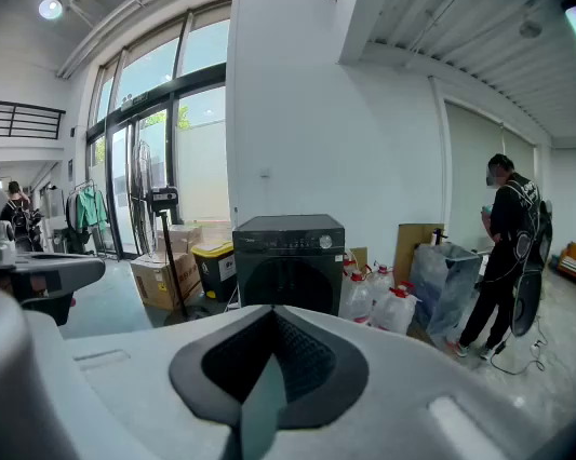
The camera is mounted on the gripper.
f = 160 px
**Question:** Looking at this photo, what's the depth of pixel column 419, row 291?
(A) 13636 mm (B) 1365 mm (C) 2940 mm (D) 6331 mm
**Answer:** (B) 1365 mm

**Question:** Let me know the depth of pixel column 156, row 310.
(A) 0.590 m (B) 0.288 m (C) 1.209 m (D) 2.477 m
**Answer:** (C) 1.209 m

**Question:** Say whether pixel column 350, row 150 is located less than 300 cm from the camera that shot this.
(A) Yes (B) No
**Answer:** (A) Yes

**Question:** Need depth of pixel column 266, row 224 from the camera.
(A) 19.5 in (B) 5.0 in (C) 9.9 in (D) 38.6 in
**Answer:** (D) 38.6 in

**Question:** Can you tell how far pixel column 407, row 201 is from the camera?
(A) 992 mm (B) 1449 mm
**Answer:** (B) 1449 mm

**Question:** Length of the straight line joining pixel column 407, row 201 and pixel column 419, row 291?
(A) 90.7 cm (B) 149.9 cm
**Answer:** (A) 90.7 cm

